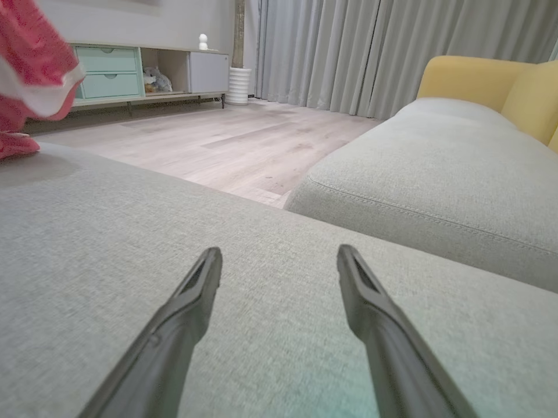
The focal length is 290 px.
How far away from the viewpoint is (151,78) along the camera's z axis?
2.363m

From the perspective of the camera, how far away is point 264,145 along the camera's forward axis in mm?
1891

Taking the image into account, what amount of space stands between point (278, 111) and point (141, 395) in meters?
3.253

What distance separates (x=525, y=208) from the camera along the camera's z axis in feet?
1.271

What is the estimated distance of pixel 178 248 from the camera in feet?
0.604

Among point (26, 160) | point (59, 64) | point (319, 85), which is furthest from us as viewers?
point (319, 85)

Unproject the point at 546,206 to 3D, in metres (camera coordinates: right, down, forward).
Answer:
(0.375, -0.003, 0.395)

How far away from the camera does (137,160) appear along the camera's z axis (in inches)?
56.38

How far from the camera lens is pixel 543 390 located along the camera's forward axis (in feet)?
0.379

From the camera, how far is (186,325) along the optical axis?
0.243 ft

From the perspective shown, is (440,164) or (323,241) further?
(440,164)

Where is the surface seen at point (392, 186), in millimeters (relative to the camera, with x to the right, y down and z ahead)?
(170, -33, 436)

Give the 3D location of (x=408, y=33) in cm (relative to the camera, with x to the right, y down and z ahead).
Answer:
(129.0, -174.6, 295.7)

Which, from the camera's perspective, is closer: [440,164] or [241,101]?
[440,164]

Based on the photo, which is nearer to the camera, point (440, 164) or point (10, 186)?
point (10, 186)

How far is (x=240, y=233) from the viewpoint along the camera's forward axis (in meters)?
0.215

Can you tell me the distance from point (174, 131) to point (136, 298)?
2.054m

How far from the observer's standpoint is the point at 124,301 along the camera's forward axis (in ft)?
0.448

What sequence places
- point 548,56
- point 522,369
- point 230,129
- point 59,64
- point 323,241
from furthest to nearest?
1. point 548,56
2. point 230,129
3. point 59,64
4. point 323,241
5. point 522,369

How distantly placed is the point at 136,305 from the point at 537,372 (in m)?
0.193

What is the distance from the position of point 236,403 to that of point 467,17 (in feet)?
11.939

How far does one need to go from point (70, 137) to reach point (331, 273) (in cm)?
200.2

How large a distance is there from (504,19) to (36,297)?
368.2cm
